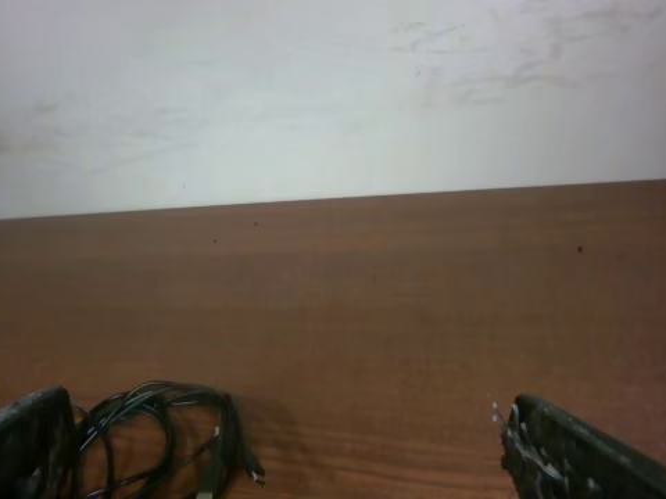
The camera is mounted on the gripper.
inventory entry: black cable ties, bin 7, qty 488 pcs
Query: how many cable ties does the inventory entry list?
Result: it lists 488 pcs of black cable ties.
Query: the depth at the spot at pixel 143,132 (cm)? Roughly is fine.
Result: 63 cm.
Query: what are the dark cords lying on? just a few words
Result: a brown wooden surface
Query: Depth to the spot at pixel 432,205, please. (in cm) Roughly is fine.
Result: 58 cm.
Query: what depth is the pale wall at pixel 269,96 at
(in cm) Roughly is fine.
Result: 58 cm.
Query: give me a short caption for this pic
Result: tangled cables on a brown tabletop
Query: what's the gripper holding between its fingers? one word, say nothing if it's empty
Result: nothing
